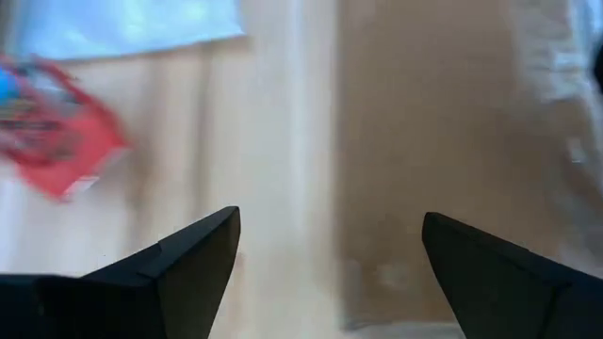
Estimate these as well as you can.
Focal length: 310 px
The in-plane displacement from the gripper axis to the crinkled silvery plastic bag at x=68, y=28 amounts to 22.8 cm left and 8.5 cm up.
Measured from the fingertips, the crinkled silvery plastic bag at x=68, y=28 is 32.1 cm away.
